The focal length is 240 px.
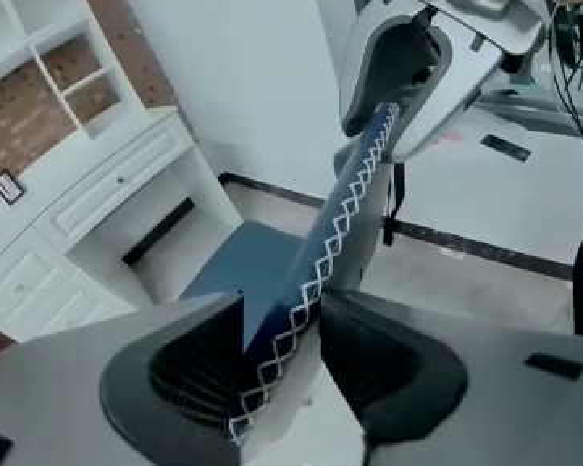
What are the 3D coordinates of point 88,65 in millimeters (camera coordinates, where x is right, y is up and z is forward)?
(-1062, 807, 818)

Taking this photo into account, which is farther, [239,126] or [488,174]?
[239,126]

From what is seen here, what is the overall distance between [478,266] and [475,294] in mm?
107

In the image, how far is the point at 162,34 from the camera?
873 mm

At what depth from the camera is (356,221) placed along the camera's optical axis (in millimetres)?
119

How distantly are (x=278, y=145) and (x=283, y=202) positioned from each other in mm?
381

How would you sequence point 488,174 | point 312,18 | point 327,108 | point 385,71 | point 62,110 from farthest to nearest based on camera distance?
point 62,110, point 327,108, point 488,174, point 312,18, point 385,71

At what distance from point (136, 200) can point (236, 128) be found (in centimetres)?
75.7

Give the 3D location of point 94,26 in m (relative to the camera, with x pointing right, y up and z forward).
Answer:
(-0.839, 0.816, 0.597)

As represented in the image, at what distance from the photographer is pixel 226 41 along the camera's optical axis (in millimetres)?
716

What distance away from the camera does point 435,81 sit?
0.116m

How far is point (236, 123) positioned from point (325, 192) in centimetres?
56.3

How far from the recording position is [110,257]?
1156 mm

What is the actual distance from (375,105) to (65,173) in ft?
3.409

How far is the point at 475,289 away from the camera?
781 millimetres

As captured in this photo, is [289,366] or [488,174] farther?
[488,174]

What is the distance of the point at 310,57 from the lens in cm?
60.8

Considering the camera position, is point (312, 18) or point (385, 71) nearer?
point (385, 71)

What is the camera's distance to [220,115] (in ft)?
3.719

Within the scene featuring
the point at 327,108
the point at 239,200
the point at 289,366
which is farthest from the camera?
the point at 239,200

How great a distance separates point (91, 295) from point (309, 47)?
1122 mm

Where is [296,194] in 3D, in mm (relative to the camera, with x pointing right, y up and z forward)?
(26, 202, 1272)

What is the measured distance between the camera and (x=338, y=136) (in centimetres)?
80.7
